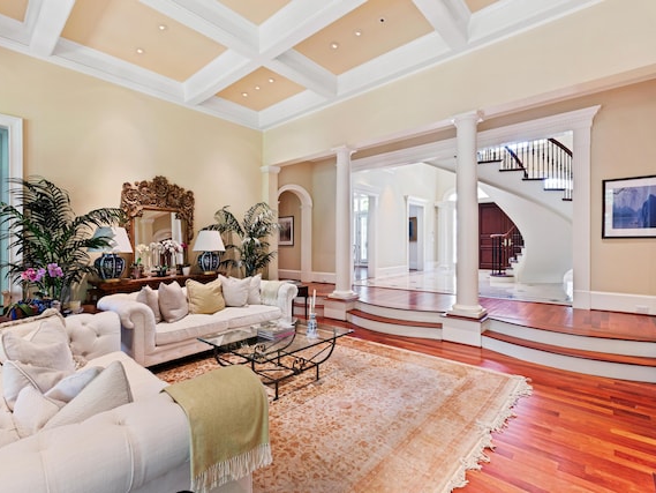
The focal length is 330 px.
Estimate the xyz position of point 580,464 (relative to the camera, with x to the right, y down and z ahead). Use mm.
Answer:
(1520, 1314, 2019)

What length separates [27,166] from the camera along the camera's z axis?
3.94 meters

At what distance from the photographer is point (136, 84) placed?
480 cm

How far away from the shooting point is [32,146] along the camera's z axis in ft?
13.1

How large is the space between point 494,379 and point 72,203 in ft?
17.6

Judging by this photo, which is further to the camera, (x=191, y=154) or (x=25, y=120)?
(x=191, y=154)

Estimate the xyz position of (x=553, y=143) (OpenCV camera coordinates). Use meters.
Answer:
(4.48, -2.03, 6.65)

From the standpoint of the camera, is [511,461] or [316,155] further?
[316,155]

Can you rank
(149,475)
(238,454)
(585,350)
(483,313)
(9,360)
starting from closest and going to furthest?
(149,475), (238,454), (9,360), (585,350), (483,313)

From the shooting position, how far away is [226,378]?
56.6 inches

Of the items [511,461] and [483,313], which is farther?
[483,313]

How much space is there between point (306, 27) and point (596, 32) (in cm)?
287

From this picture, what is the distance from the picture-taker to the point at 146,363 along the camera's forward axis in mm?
3219

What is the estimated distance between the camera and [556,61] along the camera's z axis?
3.47m

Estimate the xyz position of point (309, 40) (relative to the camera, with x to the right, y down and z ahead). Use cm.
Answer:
(-23, -256, 415)

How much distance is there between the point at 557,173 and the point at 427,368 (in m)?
5.59

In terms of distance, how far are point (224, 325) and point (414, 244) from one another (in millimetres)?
9166

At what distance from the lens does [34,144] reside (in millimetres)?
3990

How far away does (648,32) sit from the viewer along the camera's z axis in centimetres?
303

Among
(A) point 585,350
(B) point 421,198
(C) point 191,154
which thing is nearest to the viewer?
(A) point 585,350

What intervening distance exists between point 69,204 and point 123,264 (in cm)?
100

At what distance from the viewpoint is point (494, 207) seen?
11733mm

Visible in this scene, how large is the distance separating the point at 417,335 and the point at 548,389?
1738 millimetres
